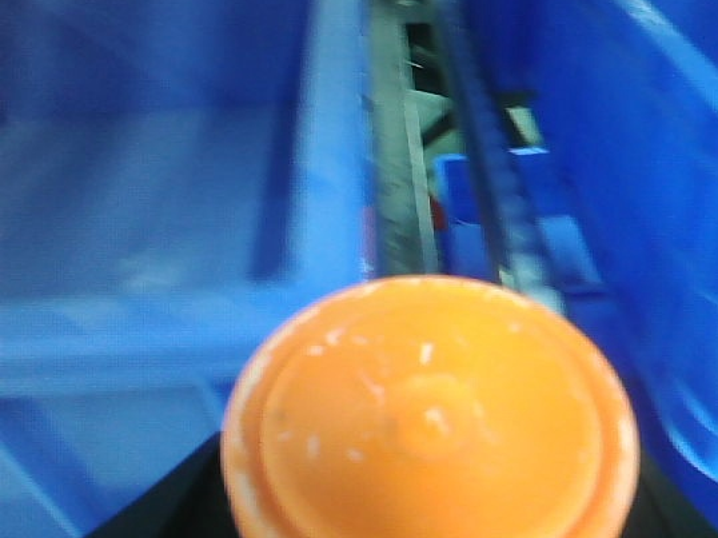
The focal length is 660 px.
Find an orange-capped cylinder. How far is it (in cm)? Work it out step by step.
Pixel: (429, 422)
Edges: (222, 455), (638, 455)
Size in pixels = 638 − 222 = 416 px
Actual size ≈ 4.9 cm
Distance from the camera = focal length × actual size ÷ size in pixels = 660 × 4.9 ÷ 416 = 7.8 cm
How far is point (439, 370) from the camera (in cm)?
8.3
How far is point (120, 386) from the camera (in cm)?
17.5
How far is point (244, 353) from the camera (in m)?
0.164
